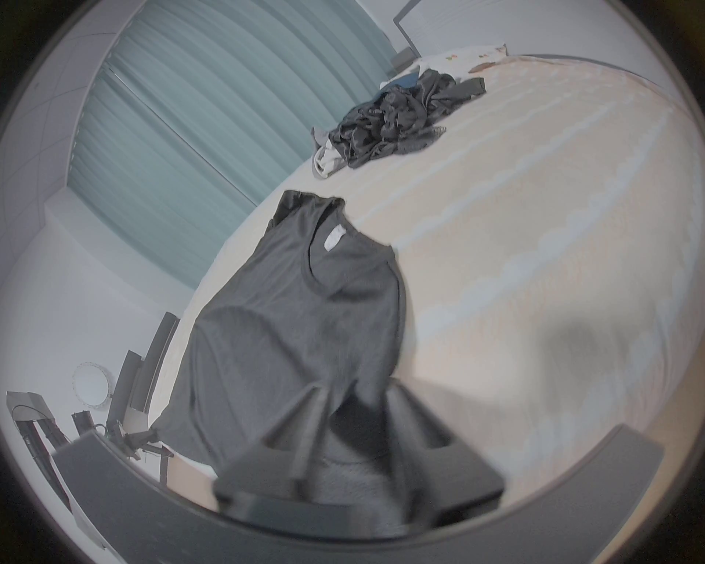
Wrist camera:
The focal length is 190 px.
Along the camera's viewing axis, the spot at [463, 428] is 6.4 centimetres out.
For the spot at [372, 183] versus the spot at [467, 223], the deeper object is the spot at [372, 183].
Relative to the camera, the spot at [297, 258] sits at a depth of 24.9 centimetres.
